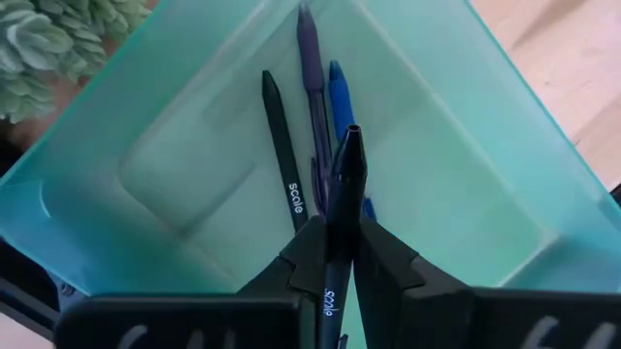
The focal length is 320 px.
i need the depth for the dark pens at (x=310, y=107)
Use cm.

18.0cm

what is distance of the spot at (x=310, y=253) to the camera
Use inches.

3.0in

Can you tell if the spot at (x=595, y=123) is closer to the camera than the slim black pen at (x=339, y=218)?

no

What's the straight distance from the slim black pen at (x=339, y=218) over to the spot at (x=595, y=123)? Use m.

0.209m

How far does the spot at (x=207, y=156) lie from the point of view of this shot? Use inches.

7.2in

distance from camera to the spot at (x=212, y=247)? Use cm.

19.5cm

